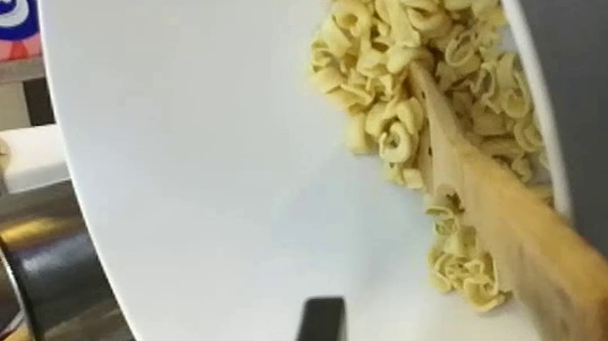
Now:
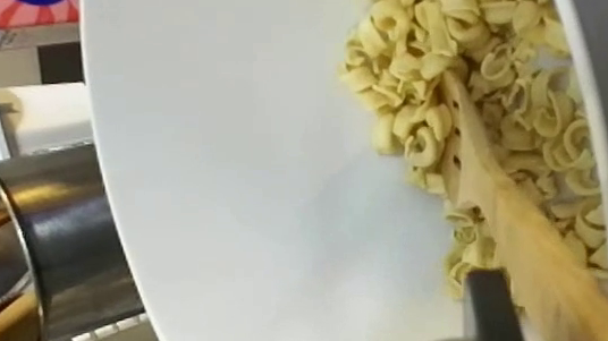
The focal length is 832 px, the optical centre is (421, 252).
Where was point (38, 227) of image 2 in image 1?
[26, 262]
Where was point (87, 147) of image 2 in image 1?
[69, 179]
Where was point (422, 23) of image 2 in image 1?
[383, 16]
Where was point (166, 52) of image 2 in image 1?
[130, 67]
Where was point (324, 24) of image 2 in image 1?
[288, 28]
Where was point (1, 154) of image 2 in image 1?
out of view
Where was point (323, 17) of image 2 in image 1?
[286, 21]
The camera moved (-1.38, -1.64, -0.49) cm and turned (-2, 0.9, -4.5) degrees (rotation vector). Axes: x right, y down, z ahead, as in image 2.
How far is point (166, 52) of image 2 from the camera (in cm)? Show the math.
Same point in image 1: (130, 67)
Lens distortion: small
Without the rotation = (130, 67) rotated by (2, -0.9, 4.5) degrees = (129, 12)
Parallax in y = 12 - 52 = -40 px
Pixels from centre = 12 - 252 = -240 px
Depth = (focal length · move down - pixels from centre · move ahead) / parallax = (832 · (-1.64) - (-240) · (-0.49)) / (-40) = (-1364.48 - 117.6) / (-40) = -1482.08 / (-40) = 37.1 cm
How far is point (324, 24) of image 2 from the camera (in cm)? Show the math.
Same point in image 1: (288, 28)
Lens distortion: small
Without the rotation = (288, 28) rotated by (2, -0.9, 4.5) degrees = (293, -14)
Parallax in y = -14 - 24 = -38 px
Pixels from centre = -14 - 252 = -266 px
Depth = (focal length · move down - pixels from centre · move ahead) / parallax = (832 · (-1.64) - (-266) · (-0.49)) / (-38) = (-1364.48 - 130.34) / (-38) = -1494.82 / (-38) = 39.3 cm
